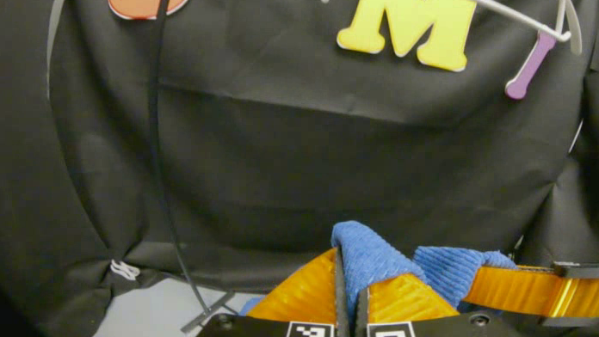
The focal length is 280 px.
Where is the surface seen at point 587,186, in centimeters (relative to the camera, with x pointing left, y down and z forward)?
(-108.6, 14.6, 62.4)

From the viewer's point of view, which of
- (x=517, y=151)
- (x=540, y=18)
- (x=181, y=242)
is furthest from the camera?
(x=181, y=242)

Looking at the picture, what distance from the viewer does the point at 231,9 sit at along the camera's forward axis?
47.5 cm

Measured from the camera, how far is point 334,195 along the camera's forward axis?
72.7 centimetres

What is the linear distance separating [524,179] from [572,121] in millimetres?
288

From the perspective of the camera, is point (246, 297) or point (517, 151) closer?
point (517, 151)

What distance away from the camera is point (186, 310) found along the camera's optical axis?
0.808m

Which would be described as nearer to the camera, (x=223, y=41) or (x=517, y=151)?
(x=223, y=41)

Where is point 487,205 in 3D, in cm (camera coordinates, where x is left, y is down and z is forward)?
(-63.5, 17.0, 78.6)

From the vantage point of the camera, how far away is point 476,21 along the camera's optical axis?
18.55 inches

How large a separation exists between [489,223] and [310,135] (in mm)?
783

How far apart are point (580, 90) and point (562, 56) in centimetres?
16.6

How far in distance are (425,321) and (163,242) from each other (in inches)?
38.70

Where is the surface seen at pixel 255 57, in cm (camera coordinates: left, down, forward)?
(10.2, -25.9, 53.0)

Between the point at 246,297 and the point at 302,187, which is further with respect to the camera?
the point at 246,297

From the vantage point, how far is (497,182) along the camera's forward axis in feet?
2.376

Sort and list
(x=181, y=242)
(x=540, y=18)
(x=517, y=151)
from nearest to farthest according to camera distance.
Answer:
(x=540, y=18)
(x=517, y=151)
(x=181, y=242)

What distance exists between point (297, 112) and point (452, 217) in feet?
2.123

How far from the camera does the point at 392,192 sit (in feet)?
2.407

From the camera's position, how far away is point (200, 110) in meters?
0.592

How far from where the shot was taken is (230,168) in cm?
67.1

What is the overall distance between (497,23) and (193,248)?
3.889 feet

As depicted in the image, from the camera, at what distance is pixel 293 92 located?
57.2 centimetres
